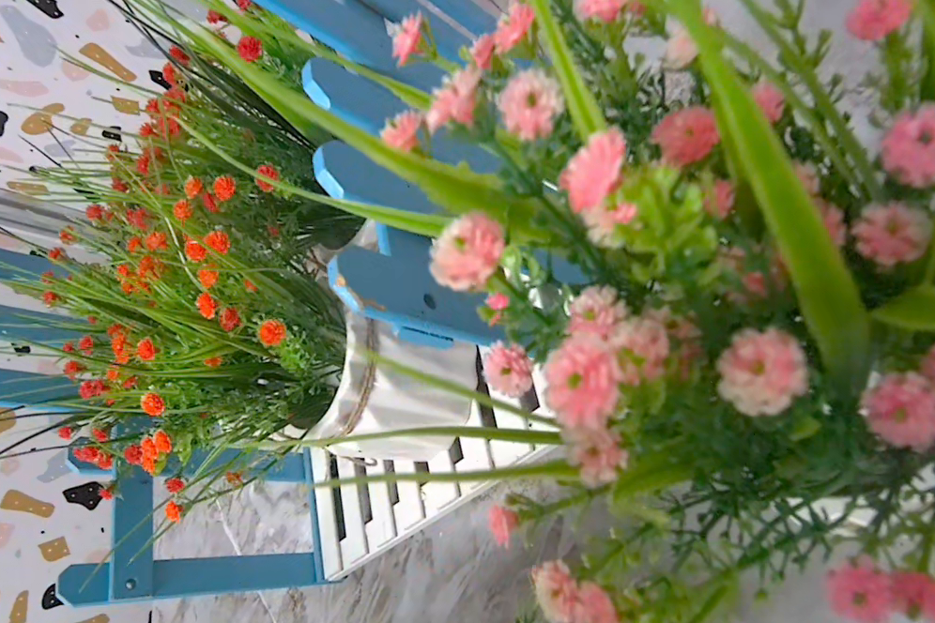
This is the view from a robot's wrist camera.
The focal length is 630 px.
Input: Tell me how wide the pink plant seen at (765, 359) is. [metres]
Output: About 0.011 meters
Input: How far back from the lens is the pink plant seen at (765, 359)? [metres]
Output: About 0.083 meters
